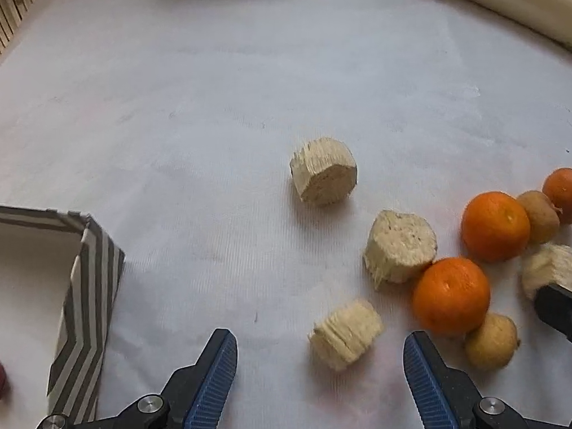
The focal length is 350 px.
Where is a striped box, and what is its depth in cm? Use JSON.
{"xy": [74, 379], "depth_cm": 9.3}
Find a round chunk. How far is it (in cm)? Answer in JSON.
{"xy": [400, 249], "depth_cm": 13.1}
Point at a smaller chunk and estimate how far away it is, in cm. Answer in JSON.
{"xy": [350, 328], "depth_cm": 11.2}
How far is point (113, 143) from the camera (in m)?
0.154
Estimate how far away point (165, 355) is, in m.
0.123
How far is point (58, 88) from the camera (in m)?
0.165
